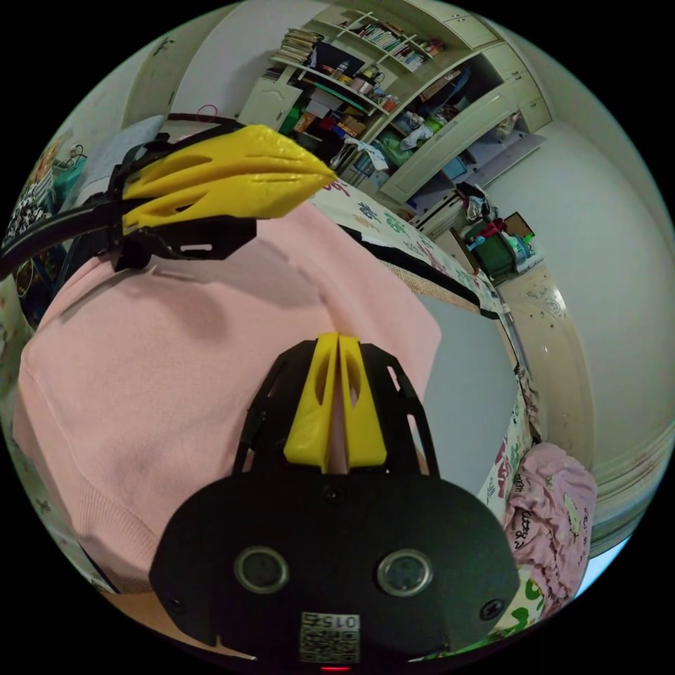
Can you tell me which is farther away, point (464,199) or point (429,177)?
(A) point (429,177)
(B) point (464,199)
(A)
Can you tell me which is farther away, point (434,217) or point (486,251)?
(A) point (434,217)
(B) point (486,251)
(A)
Can you tell me which is farther away, point (370,212) or point (439,209)?
(A) point (439,209)
(B) point (370,212)
(A)
